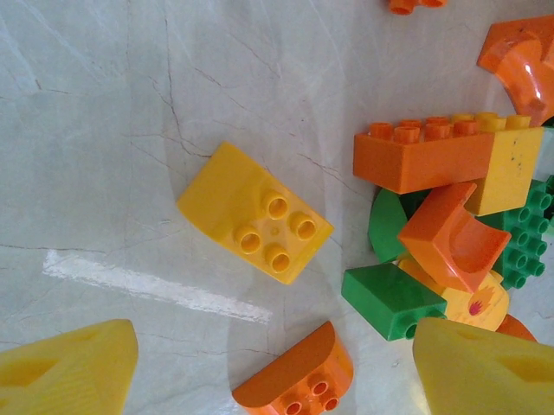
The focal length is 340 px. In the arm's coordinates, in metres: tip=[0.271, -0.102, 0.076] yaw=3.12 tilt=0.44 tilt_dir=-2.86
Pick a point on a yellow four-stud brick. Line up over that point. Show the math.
Yellow four-stud brick: at (255, 211)
Spot straight below the gripper: (216, 250)
Gap right in the image ≈ 0.011 m
Gap up in the image ≈ 0.023 m
Image right, in the arm's axes = (cos(yaw), sin(yaw)) = (cos(3.12), sin(3.12)) = (-1.000, 0.022)
Image up, in the arm's axes = (-sin(yaw), cos(yaw)) = (-0.022, -1.000)
Move = gap right × image right + gap up × image up = 0.011 × (-1.000, 0.022) + 0.023 × (-0.022, -1.000) = (-0.012, -0.023) m
Target = tip + move = (0.271, -0.102) + (-0.012, -0.023) = (0.259, -0.125) m
Distance to move = √((-0.012)² + (-0.023)²) = 0.026 m
Lined up to begin with (within 0.02 m)? 0.026 ≥ 0.02, so no
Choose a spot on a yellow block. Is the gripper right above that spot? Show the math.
Yellow block: at (512, 169)
Spot straight below the gripper: (216, 250)
Gap right in the image ≈ 0.127 m
Gap up in the image ≈ 0.031 m
Image right, in the arm's axes = (cos(yaw), sin(yaw)) = (cos(3.12), sin(3.12)) = (-1.000, 0.022)
Image up, in the arm's axes = (-sin(yaw), cos(yaw)) = (-0.022, -1.000)
Move = gap right × image right + gap up × image up = 0.127 × (-1.000, 0.022) + 0.031 × (-0.022, -1.000) = (-0.128, -0.028) m
Target = tip + move = (0.271, -0.102) + (-0.128, -0.028) = (0.143, -0.130) m
Distance to move = √((-0.128)² + (-0.028)²) = 0.131 m
Lined up (within 0.02 m)? 0.131 ≥ 0.02, so no
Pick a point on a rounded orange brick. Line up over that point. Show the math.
Rounded orange brick: at (294, 380)
Spot straight below the gripper: (216, 250)
Gap right in the image ≈ 0.029 m
Gap up in the image ≈ -0.068 m
Image right, in the arm's axes = (cos(yaw), sin(yaw)) = (cos(3.12), sin(3.12)) = (-1.000, 0.022)
Image up, in the arm's axes = (-sin(yaw), cos(yaw)) = (-0.022, -1.000)
Move = gap right × image right + gap up × image up = 0.029 × (-1.000, 0.022) + (-0.068) × (-0.022, -1.000) = (-0.028, 0.069) m
Target = tip + move = (0.271, -0.102) + (-0.028, 0.069) = (0.243, -0.033) m
Distance to move = √((-0.028)² + 0.069²) = 0.074 m
Lined up to begin with (within 0.02 m)? 0.074 ≥ 0.02, so no
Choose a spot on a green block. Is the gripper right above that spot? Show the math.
Green block: at (389, 298)
Spot straight below the gripper: (216, 250)
Gap right in the image ≈ 0.070 m
Gap up in the image ≈ -0.025 m
Image right, in the arm's axes = (cos(yaw), sin(yaw)) = (cos(3.12), sin(3.12)) = (-1.000, 0.022)
Image up, in the arm's axes = (-sin(yaw), cos(yaw)) = (-0.022, -1.000)
Move = gap right × image right + gap up × image up = 0.070 × (-1.000, 0.022) + (-0.025) × (-0.022, -1.000) = (-0.069, 0.027) m
Target = tip + move = (0.271, -0.102) + (-0.069, 0.027) = (0.202, -0.075) m
Distance to move = √((-0.069)² + 0.027²) = 0.074 m
Lined up (within 0.02 m)? 0.074 ≥ 0.02, so no
